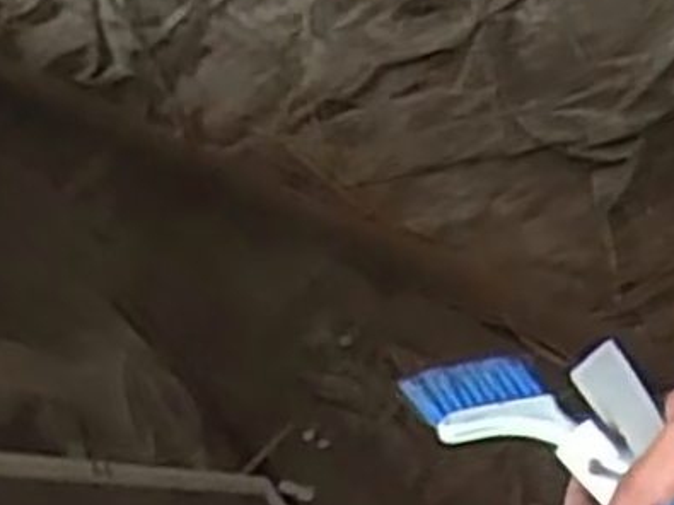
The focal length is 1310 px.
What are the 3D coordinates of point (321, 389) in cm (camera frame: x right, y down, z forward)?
(-1.7, 16.0, 152.9)

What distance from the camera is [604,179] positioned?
163.8 cm

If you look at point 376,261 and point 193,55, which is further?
point 193,55

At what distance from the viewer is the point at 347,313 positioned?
1568 millimetres

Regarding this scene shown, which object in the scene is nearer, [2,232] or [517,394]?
[517,394]

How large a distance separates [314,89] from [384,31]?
126mm

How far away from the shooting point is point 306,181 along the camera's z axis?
1.667 m

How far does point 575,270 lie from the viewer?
5.247ft

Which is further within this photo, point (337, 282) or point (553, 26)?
point (553, 26)

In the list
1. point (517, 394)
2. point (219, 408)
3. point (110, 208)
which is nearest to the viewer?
point (517, 394)

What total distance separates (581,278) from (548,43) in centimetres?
34.5

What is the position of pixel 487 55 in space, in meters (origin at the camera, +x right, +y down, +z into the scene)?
(0.199, -0.259, 1.739)

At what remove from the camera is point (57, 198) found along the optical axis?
167.1 cm

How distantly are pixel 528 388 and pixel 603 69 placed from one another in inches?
47.34

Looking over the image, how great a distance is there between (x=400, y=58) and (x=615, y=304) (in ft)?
1.443

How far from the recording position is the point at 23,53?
5.825 ft

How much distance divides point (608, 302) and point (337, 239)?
339 millimetres

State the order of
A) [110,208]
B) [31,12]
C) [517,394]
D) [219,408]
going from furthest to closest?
[31,12]
[110,208]
[219,408]
[517,394]

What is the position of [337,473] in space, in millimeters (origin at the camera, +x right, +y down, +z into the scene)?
(0, 248, 1468)

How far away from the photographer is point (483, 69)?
173.3 cm

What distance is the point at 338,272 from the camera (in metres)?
1.592

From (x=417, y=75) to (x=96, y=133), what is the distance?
1.366ft

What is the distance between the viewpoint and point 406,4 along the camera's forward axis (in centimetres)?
177.6
